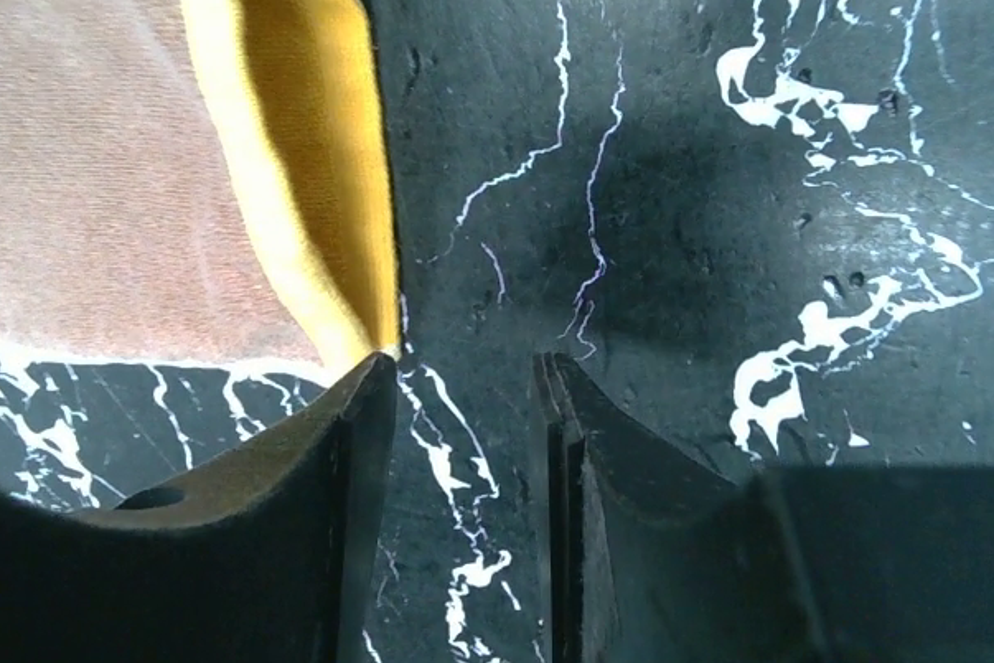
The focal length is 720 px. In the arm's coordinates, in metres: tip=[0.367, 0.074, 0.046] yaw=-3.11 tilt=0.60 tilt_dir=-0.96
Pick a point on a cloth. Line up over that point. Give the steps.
Cloth: at (94, 160)
Going straight down, the gripper lands at: (511, 305)
Offset right in the picture ≈ -0.116 m
Offset up in the picture ≈ 0.030 m
Picture right, in the arm's axes = (cos(yaw), sin(yaw)) = (cos(-3.11), sin(-3.11)) = (-1.000, -0.032)
Picture up, in the arm's axes = (-sin(yaw), cos(yaw)) = (0.032, -1.000)
Move = offset right × picture right + offset up × picture up = -0.116 × (-1.000, -0.032) + 0.030 × (0.032, -1.000) = (0.117, -0.026) m
New position = tip + move = (0.367, 0.074) + (0.117, -0.026) = (0.484, 0.048) m
Distance to move = √(0.117² + (-0.026)²) = 0.120 m
Lined up to begin with (within 0.02 m)? 0.120 ≥ 0.02, so no
